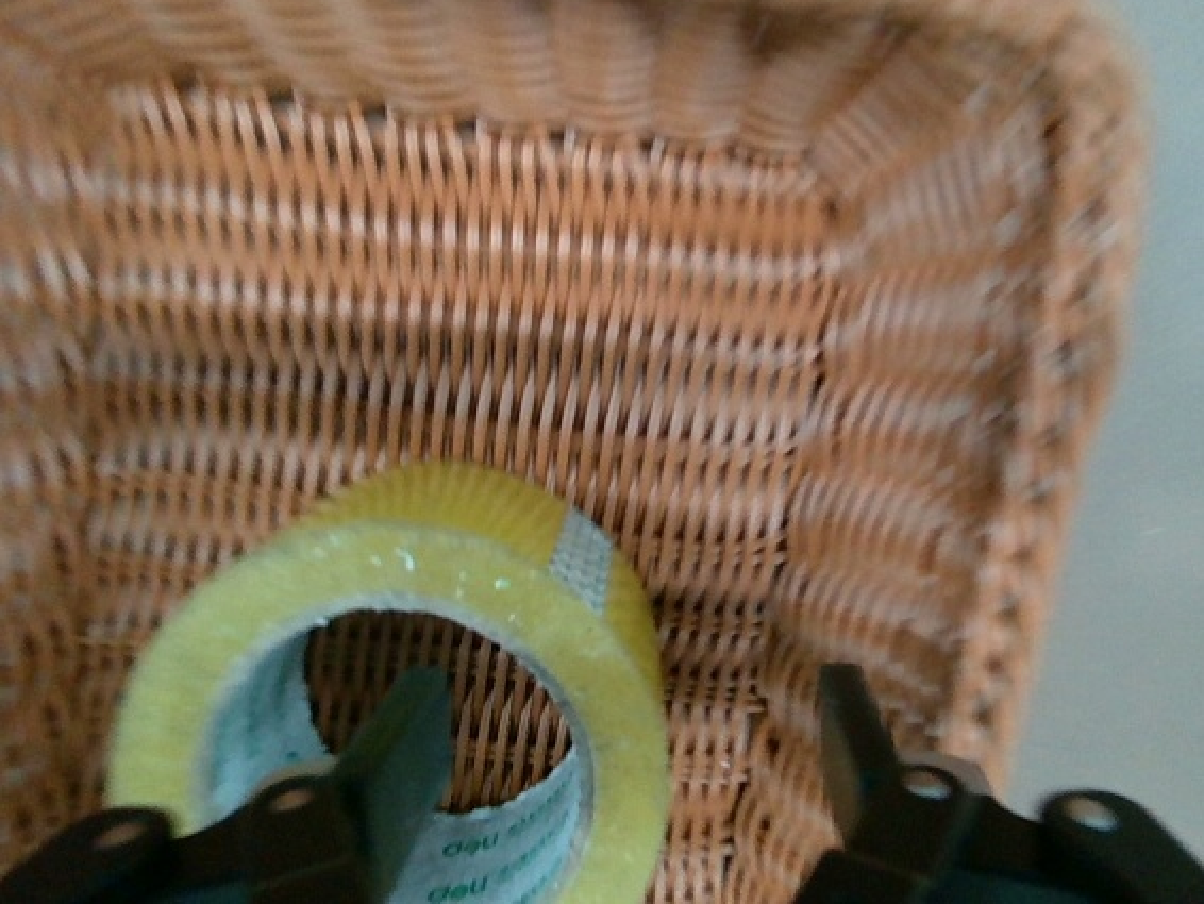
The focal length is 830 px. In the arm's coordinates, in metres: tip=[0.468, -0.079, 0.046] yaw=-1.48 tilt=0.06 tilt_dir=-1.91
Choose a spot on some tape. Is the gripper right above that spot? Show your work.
Tape: pixel (464, 543)
Going straight down, the gripper lands at: (631, 696)
Error right in the image ≈ -0.030 m
Error up in the image ≈ 0.036 m
Image right, in the arm's axes = (cos(yaw), sin(yaw)) = (cos(-1.48), sin(-1.48)) = (0.091, -0.996)
Image up, in the arm's axes = (-sin(yaw), cos(yaw)) = (0.996, 0.091)
Move = error right × image right + error up × image up = -0.030 × (0.091, -0.996) + 0.036 × (0.996, 0.091) = (0.033, 0.033) m
Goal = tip + move = (0.468, -0.079) + (0.033, 0.033) = (0.501, -0.046) m
Distance to move = √(0.033² + 0.033²) = 0.047 m
Lined up (within 0.02 m)? 0.047 ≥ 0.02, so no
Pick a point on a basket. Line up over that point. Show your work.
Basket: pixel (692, 213)
Going straight down, the gripper lands at: (631, 696)
Error right in the image ≈ 0.016 m
Error up in the image ≈ 0.098 m
Image right, in the arm's axes = (cos(yaw), sin(yaw)) = (cos(-1.48), sin(-1.48)) = (0.091, -0.996)
Image up, in the arm's axes = (-sin(yaw), cos(yaw)) = (0.996, 0.091)
Move = error right × image right + error up × image up = 0.016 × (0.091, -0.996) + 0.098 × (0.996, 0.091) = (0.099, -0.007) m
Goal = tip + move = (0.468, -0.079) + (0.099, -0.007) = (0.567, -0.086) m
Distance to move = √(0.099² + (-0.007)²) = 0.099 m
Lined up before moving (within 0.02 m)? 0.099 ≥ 0.02, so no
